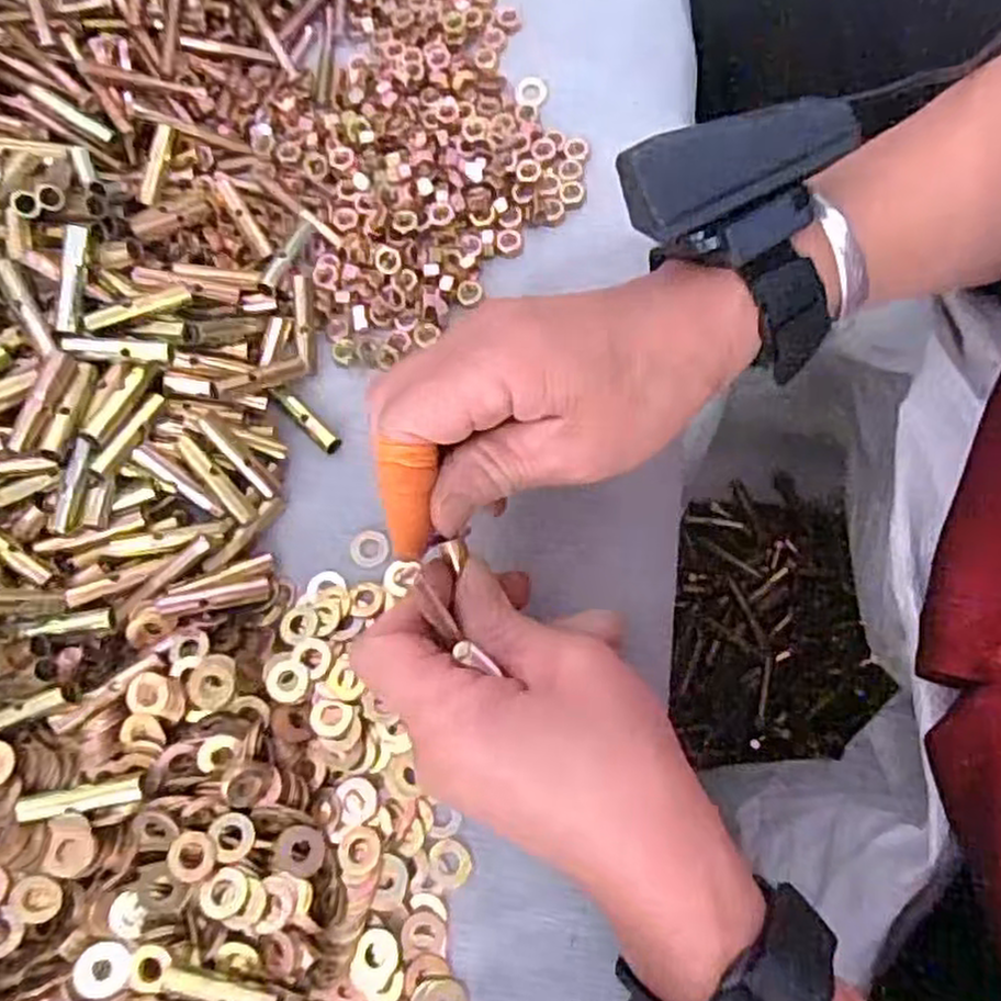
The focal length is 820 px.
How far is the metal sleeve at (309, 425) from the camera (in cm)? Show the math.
Edge pixels: (274, 389), (337, 451)
Real size ≈ 3.9 cm
Size in pixels = √((337 - 274)² + (451 - 389)²) = 88 px
Distance from the camera = focal length × real size / size in pixels = 820 × 3.9 / 88 = 36.3 cm
